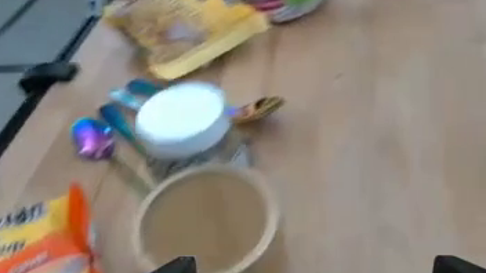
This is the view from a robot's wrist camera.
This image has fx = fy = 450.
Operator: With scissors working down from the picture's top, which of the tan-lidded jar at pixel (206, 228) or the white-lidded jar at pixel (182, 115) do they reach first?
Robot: The white-lidded jar
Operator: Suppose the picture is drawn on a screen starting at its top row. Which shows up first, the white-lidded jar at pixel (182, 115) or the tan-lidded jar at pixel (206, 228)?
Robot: The white-lidded jar
